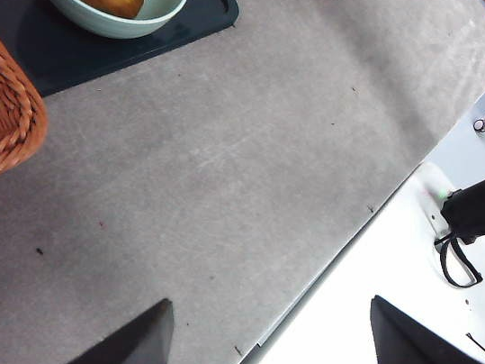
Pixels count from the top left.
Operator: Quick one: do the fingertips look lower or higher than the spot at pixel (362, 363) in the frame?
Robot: Higher
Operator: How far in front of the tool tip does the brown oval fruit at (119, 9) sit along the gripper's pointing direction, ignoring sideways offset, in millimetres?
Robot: 259 millimetres
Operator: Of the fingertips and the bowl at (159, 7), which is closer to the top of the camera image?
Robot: The bowl at (159, 7)
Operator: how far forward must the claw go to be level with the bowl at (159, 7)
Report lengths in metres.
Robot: 0.295 metres
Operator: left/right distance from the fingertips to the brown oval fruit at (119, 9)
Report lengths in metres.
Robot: 0.124 metres to the left
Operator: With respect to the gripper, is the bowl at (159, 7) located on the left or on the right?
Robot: Left
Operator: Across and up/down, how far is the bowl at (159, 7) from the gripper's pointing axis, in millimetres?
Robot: 101 millimetres to the left, 111 millimetres up
